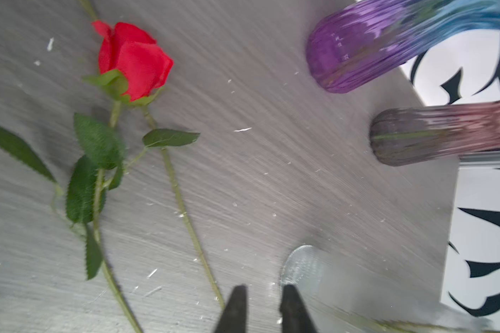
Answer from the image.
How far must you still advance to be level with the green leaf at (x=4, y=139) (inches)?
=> 3.8 in
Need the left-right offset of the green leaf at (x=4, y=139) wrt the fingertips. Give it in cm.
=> left 18.0 cm
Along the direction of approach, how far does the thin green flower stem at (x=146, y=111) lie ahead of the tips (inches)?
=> 6.7 in
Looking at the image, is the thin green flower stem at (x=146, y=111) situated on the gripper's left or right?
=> left
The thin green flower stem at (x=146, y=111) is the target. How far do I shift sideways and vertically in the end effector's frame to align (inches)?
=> left 4.4 in, up 1.1 in
